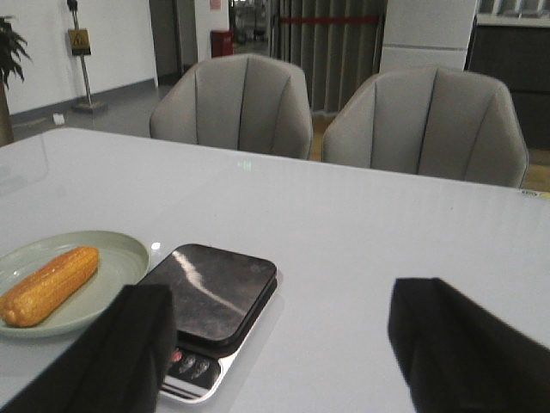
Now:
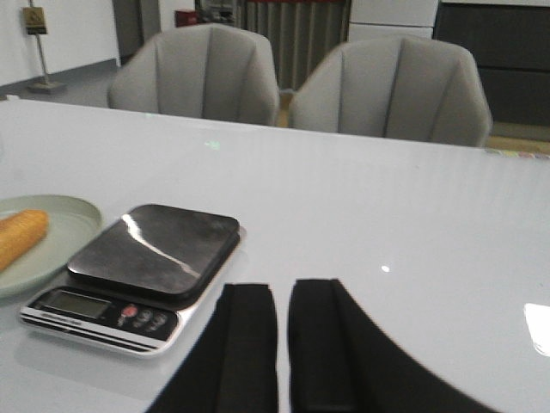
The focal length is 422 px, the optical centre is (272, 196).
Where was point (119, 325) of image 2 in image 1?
[166, 369]
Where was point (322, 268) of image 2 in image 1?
[356, 315]
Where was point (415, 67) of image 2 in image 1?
[450, 100]
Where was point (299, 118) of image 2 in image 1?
[332, 149]
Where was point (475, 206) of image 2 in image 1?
[511, 251]
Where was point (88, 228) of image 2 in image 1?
[134, 264]
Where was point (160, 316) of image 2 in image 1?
[203, 362]
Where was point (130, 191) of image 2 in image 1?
[172, 226]
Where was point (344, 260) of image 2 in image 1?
[377, 306]
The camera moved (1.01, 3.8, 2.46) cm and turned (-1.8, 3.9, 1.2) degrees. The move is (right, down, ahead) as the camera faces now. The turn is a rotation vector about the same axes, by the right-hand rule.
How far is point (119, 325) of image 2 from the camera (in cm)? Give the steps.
Match in image 1: (166, 369)
Lens distortion: small
Corrected for the turn = (166, 369) rotated by (1.8, -3.9, -1.2) degrees = (140, 359)
Shift in y = 359 - 325 = 34 px
Pixels from centre = 359 - 196 = 163 px
Depth = (focal length * move down - pixels from centre * move ahead) / shift = (422 * 3.8 - 163 * 2.46) / 34 = (1603.6 - 400.98) / 34 = 1202.62 / 34 = 35.4 cm
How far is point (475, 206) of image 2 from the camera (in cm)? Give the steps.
Match in image 1: (511, 251)
Lens distortion: small
Corrected for the turn = (511, 251) rotated by (1.8, -3.9, -1.2) degrees = (475, 231)
Shift in y = 231 - 206 = 25 px
Pixels from centre = 231 - 196 = 35 px
Depth = (focal length * move down - pixels from centre * move ahead) / shift = (422 * 3.8 - 35 * 2.46) / 25 = (1603.6 - 86.1) / 25 = 1517.5 / 25 = 60.7 cm
